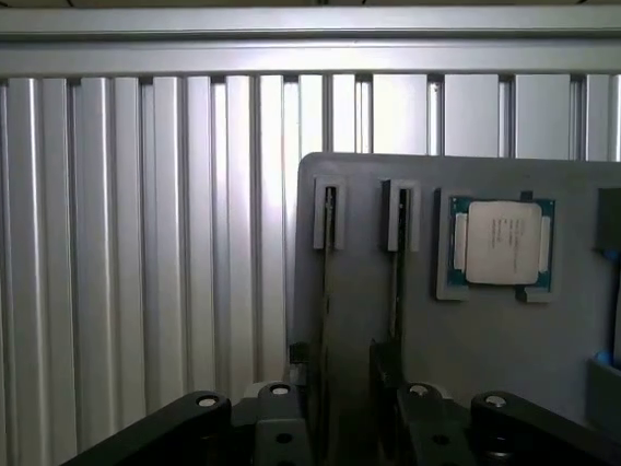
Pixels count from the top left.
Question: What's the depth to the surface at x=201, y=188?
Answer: ~238mm

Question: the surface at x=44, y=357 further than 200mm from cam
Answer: yes

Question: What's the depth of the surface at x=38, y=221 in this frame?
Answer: ~237mm

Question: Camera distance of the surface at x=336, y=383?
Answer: ~234mm

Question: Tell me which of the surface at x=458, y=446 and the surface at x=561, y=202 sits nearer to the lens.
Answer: the surface at x=458, y=446

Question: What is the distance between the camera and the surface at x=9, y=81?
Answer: ~234mm

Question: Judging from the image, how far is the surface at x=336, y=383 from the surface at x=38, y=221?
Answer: ~188mm

